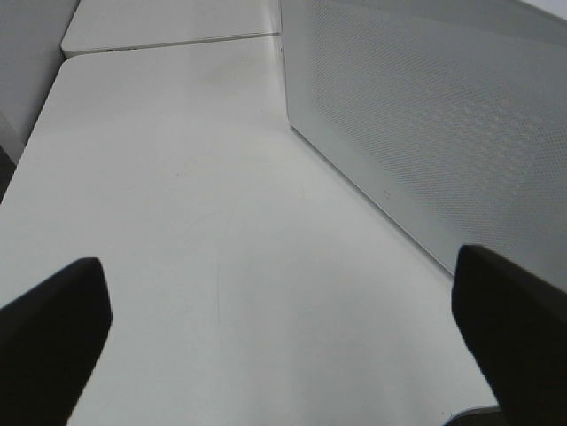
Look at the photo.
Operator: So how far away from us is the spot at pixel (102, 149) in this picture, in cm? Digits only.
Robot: 55.6
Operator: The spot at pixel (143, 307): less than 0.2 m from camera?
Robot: nope
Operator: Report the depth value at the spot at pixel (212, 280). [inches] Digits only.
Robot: 16.3
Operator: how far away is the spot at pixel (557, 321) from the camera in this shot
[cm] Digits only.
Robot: 8.2
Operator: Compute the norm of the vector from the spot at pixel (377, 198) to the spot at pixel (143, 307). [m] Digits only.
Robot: 0.251
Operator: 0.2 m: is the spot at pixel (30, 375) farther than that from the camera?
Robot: nope
